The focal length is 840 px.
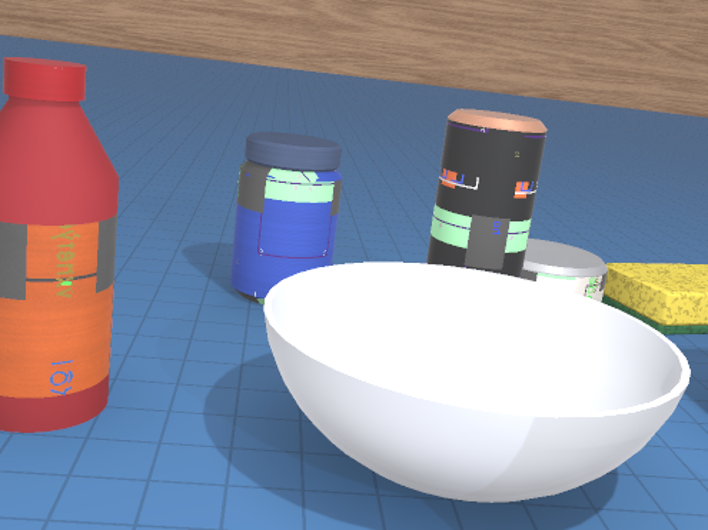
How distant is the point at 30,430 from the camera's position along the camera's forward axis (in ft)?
1.089

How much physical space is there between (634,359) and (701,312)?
21.8 cm

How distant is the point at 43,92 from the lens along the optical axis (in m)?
0.310

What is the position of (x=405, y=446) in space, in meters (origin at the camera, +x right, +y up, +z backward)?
(0.017, -0.060, -0.278)

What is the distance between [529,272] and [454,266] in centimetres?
12.3

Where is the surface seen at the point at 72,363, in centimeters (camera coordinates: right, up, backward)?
(-11.2, -3.9, -33.2)

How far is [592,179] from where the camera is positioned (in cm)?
123.0

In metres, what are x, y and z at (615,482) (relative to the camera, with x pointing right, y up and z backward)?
(0.109, -0.091, -0.350)

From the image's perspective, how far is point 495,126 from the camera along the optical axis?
1.380 ft

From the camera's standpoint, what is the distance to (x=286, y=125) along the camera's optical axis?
143.1 centimetres

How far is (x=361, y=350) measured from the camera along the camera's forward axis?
1.313ft

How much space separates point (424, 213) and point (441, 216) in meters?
0.394

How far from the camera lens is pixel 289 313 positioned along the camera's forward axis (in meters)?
0.366

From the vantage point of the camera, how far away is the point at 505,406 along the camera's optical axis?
1.292 feet

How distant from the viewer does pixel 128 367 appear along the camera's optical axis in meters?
0.402

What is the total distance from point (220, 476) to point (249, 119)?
118.5cm
